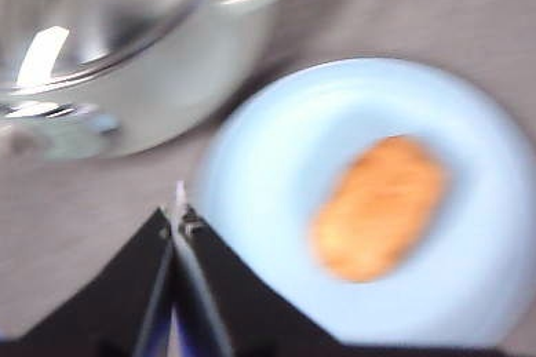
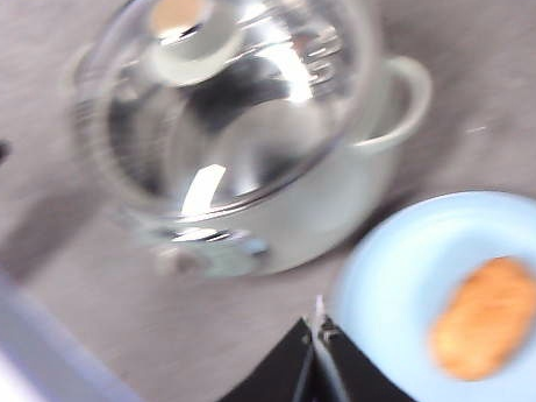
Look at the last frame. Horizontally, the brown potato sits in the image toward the right.
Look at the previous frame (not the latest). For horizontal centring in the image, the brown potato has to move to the left.
